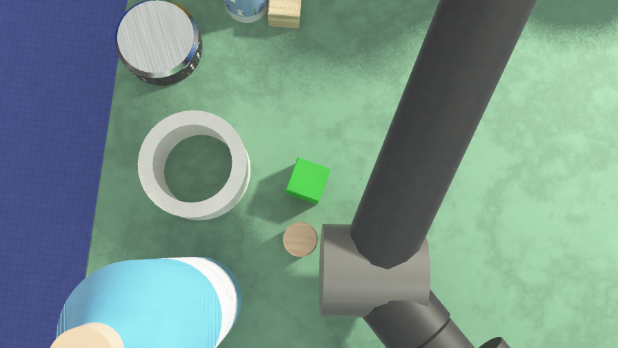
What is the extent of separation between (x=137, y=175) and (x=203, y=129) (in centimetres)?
8.9

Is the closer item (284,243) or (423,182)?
(423,182)

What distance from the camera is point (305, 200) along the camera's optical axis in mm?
571

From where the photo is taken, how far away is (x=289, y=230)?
1.701 ft

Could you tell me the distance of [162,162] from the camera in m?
0.563

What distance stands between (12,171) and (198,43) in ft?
2.688

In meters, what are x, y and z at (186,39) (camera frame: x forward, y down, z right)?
(0.557, -0.136, -0.124)

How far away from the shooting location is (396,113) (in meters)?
0.422

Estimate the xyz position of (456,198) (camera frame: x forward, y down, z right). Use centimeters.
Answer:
(57.8, 2.6, 15.5)

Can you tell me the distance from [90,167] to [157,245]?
0.708m

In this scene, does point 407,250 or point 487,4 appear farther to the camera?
point 407,250

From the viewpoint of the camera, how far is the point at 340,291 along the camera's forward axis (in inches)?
17.62

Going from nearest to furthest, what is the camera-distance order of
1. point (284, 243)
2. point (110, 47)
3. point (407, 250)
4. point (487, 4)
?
point (487, 4) < point (407, 250) < point (284, 243) < point (110, 47)

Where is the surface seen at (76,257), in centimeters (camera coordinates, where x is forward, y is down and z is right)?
(116.1, 17.7, -49.1)

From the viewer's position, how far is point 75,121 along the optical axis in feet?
3.943

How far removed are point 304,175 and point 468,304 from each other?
21.5 cm

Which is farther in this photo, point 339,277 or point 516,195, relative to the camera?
point 516,195

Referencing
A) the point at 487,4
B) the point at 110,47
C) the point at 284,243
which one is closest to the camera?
the point at 487,4

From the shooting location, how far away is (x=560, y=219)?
0.578 m

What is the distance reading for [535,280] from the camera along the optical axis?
568 millimetres

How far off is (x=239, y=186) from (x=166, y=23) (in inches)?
7.35

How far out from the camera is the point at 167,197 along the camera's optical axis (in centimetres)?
52.1

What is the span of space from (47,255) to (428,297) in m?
0.965
